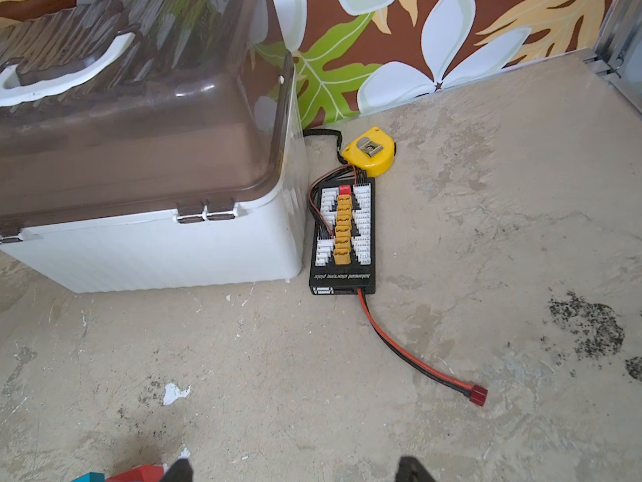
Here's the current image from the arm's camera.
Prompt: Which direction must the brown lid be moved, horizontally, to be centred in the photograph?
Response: Right.

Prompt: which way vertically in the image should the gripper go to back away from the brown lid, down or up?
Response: Down.

